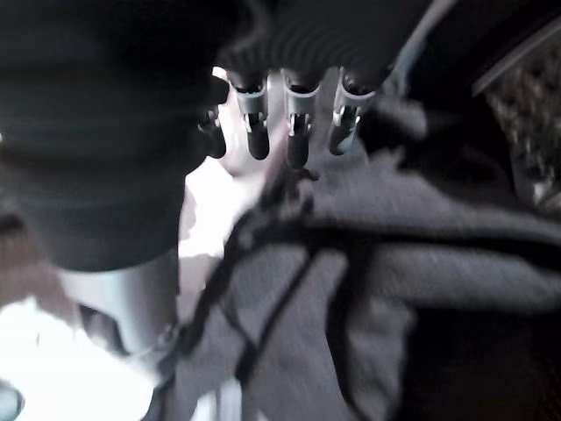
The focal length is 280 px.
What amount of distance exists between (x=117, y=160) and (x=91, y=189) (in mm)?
10

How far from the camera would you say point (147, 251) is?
0.088 m

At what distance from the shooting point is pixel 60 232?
0.074 metres

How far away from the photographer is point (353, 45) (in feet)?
0.212

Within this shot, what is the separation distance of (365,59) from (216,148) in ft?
0.239

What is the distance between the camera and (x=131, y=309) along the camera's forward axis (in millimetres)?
100

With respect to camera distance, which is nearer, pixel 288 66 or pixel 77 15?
pixel 77 15

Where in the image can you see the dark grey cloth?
(411,281)

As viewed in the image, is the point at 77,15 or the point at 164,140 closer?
the point at 77,15

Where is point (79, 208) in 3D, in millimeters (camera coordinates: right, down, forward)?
(-47, -4, 69)

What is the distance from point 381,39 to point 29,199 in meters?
0.090

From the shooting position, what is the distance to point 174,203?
3.25 inches

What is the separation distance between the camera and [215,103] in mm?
68

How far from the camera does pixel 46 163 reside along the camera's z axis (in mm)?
60

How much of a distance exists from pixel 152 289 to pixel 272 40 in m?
0.086

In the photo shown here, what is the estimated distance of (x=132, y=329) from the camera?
4.42 inches

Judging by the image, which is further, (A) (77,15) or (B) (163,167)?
(B) (163,167)

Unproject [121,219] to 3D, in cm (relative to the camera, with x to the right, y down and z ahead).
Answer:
(-4.0, -0.1, 7.5)
